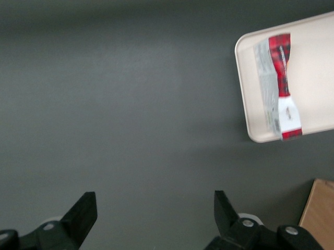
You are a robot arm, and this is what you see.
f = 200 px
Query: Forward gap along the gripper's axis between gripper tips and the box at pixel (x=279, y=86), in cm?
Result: 28.7 centimetres ahead.
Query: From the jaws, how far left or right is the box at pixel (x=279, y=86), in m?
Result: Should be 0.252 metres to the right.
